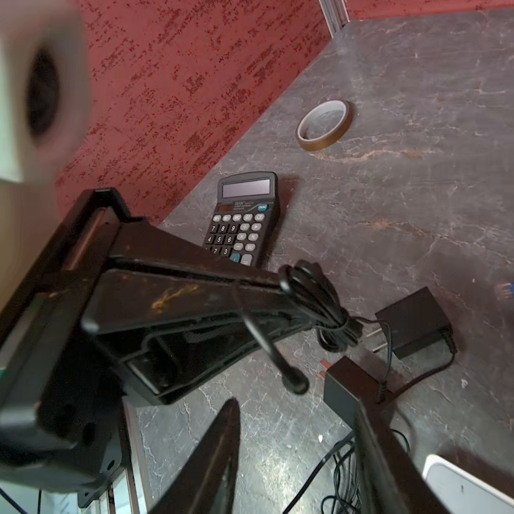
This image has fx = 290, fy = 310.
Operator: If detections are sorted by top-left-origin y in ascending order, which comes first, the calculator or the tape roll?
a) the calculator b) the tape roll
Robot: b)
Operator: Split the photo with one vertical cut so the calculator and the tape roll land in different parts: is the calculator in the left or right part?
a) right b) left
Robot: b)
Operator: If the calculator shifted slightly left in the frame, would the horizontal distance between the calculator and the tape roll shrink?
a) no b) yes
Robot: a)
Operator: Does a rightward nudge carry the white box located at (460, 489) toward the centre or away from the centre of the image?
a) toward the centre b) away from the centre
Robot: b)
